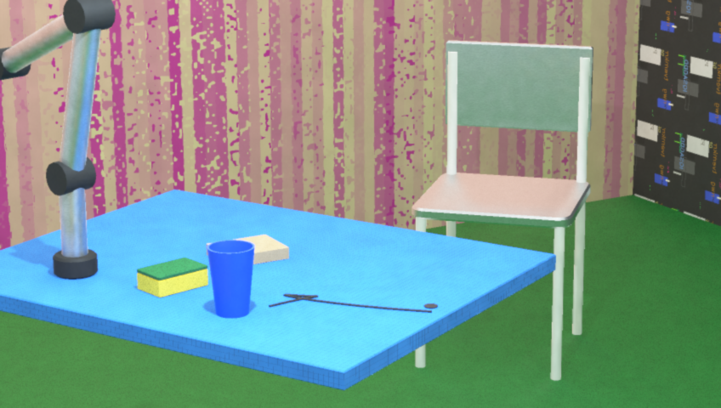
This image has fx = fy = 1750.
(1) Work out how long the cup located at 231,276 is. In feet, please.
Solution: 0.4 feet
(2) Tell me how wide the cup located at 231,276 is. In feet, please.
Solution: 0.2 feet
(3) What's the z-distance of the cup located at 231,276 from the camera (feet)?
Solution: 8.8 feet
